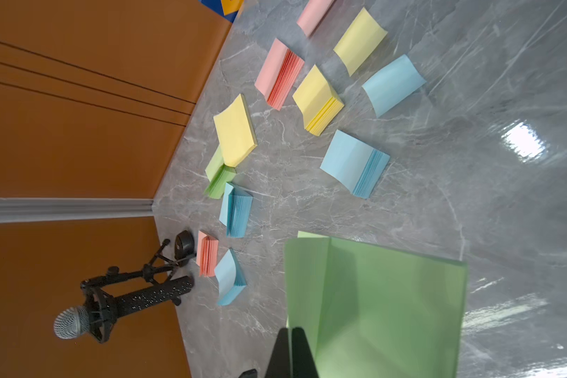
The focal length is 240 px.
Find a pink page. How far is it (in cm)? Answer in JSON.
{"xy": [274, 60], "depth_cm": 38.0}
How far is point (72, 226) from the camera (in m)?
0.669
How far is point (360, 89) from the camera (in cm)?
29.1
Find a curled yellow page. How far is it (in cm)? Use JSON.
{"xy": [363, 35], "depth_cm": 28.3}
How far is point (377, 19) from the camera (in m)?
0.276
